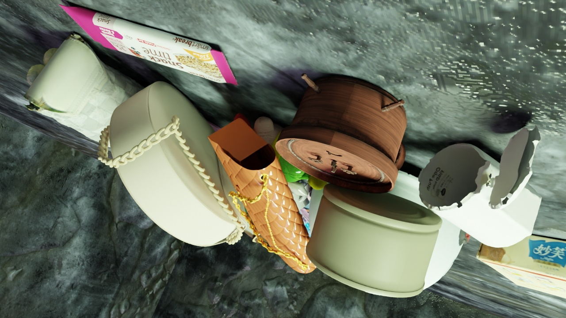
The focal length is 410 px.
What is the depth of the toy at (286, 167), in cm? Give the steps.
Opposite edges: (235, 116), (322, 188)
True size ≈ 15.4 cm
Apparent size = sqrt((322 - 235)^2 + (188 - 116)^2) = 113 px
Distance = focal length * true size / apparent size = 410 * 15.4 / 113 = 55.9 cm
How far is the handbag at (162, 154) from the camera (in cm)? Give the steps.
Opposite edges: (122, 103), (237, 240)
True size ≈ 24.0 cm
Apparent size = sqrt((237 - 122)^2 + (240 - 103)^2) = 179 px
Distance = focal length * true size / apparent size = 410 * 24.0 / 179 = 55.0 cm
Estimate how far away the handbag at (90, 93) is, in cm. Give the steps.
Opposite edges: (32, 66), (105, 127)
True size ≈ 14.0 cm
Apparent size = sqrt((105 - 32)^2 + (127 - 66)^2) = 95 px
Distance = focal length * true size / apparent size = 410 * 14.0 / 95 = 60.4 cm
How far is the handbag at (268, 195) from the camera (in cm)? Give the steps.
Opposite edges: (236, 118), (301, 273)
True size ≈ 19.5 cm
Apparent size = sqrt((301 - 236)^2 + (273 - 118)^2) = 168 px
Distance = focal length * true size / apparent size = 410 * 19.5 / 168 = 47.6 cm
